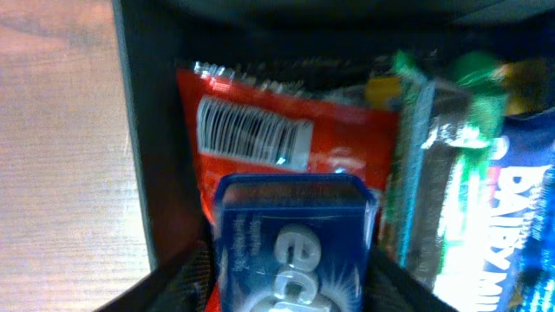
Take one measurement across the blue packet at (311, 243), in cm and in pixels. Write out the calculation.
Physical span ~ 4.3 cm
Edge pixels: (215, 243), (370, 243)
Span in the image = 370 - 215 = 155 px
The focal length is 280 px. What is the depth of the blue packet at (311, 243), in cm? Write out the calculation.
Depth = focal length * physical span / span in the image = 280 * 4.3 / 155 = 7.8 cm
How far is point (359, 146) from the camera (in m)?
0.108
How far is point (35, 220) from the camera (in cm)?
16.9
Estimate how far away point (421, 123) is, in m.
0.101
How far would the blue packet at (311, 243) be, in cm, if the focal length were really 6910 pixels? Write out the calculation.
Depth = focal length * physical span / span in the image = 6910 * 4.3 / 155 = 191.7 cm
